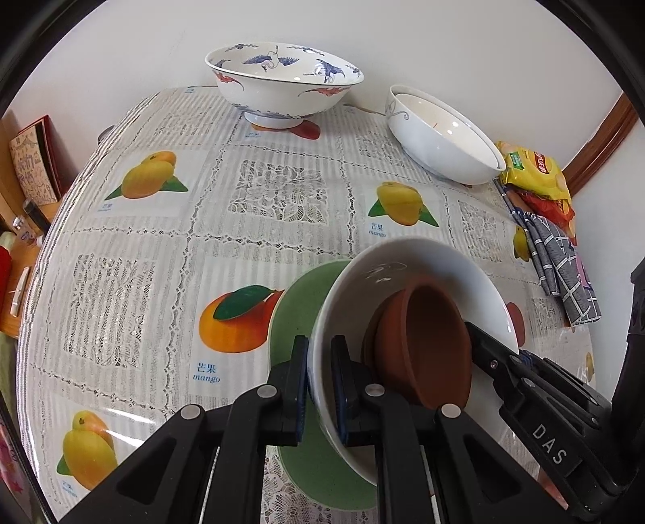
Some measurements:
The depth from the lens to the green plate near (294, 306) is twelve centimetres.
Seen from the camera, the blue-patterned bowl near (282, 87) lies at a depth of seventeen centimetres.
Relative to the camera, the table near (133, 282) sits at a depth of fourteen centimetres.
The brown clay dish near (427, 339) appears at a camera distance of thirteen centimetres.
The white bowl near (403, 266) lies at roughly twelve centimetres from the camera.
